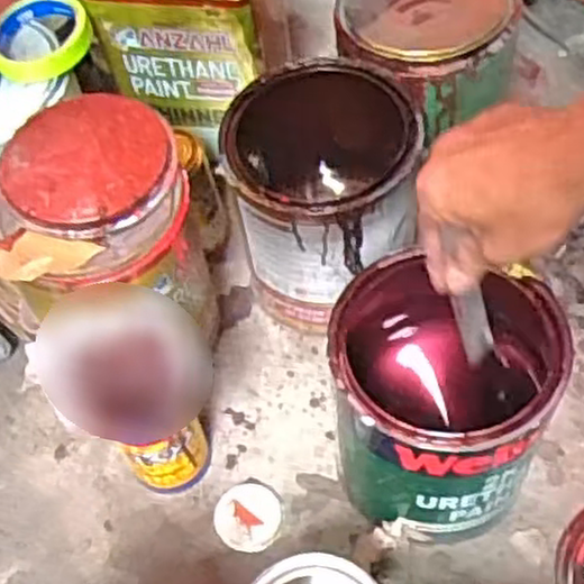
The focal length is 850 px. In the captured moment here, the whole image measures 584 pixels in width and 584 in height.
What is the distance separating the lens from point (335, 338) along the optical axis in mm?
598

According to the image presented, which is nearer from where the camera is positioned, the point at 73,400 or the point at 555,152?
the point at 555,152

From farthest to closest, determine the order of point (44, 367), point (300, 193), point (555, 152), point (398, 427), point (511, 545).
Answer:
point (300, 193)
point (511, 545)
point (44, 367)
point (398, 427)
point (555, 152)

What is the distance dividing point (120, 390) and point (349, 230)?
8.59 inches

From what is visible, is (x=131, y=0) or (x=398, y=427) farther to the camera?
(x=131, y=0)

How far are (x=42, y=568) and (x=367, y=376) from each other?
1.055 feet

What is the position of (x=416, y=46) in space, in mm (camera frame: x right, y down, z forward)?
(105, -207, 737)

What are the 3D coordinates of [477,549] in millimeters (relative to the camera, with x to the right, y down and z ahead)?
(154, 214, 699)

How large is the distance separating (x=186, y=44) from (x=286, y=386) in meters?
0.320

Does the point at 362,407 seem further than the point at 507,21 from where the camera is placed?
No

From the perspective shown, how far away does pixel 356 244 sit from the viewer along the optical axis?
0.691m

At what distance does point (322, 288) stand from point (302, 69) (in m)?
0.183

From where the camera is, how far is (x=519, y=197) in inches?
18.57

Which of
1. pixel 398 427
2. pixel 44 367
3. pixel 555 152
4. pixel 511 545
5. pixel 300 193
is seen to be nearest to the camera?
pixel 555 152

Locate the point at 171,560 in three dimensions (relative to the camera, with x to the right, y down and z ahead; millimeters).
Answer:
(-103, 230, 708)

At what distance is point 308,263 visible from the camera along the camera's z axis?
70.7 centimetres

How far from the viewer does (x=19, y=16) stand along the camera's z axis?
29.46 inches

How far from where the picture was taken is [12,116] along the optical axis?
72.1 cm

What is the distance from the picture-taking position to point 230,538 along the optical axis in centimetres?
71.0

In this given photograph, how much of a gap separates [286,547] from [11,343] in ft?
1.078

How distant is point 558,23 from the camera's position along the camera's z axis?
3.255 ft

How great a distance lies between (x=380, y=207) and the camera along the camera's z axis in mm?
682

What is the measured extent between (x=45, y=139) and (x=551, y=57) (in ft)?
1.904
